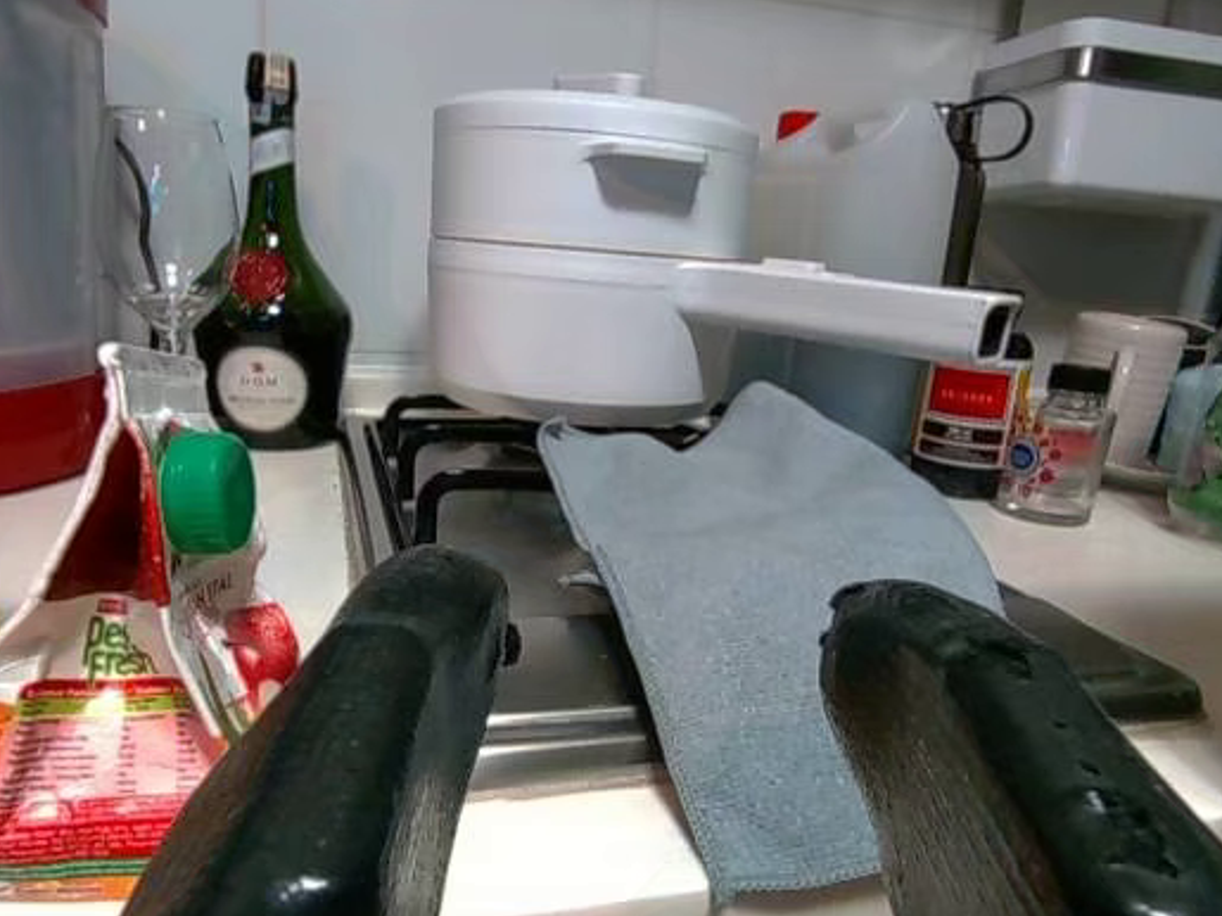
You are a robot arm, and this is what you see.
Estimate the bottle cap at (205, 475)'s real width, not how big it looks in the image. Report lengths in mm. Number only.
22

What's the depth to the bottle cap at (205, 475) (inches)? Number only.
8.1

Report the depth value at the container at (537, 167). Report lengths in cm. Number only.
48.9

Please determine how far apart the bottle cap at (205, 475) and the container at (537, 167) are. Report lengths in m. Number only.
0.334

